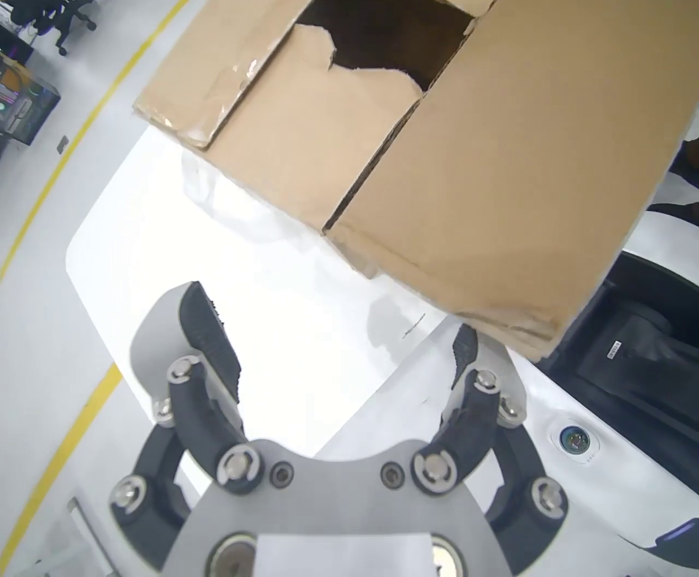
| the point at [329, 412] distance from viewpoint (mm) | 293 |
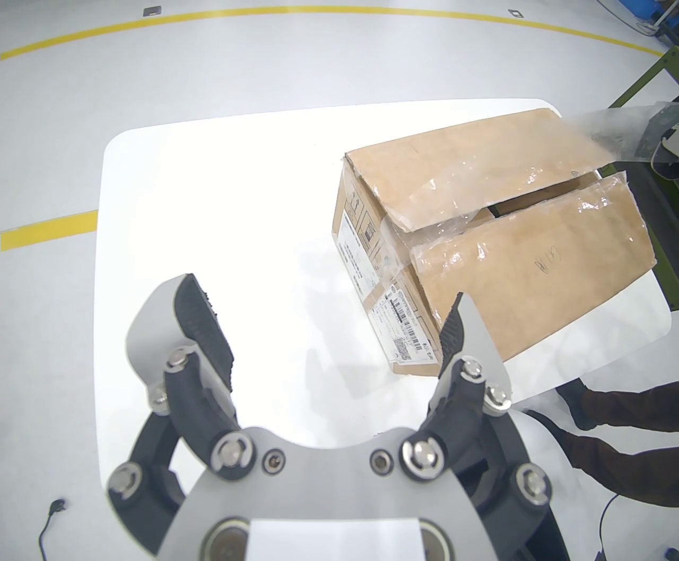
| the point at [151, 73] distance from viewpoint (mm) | 1315 |
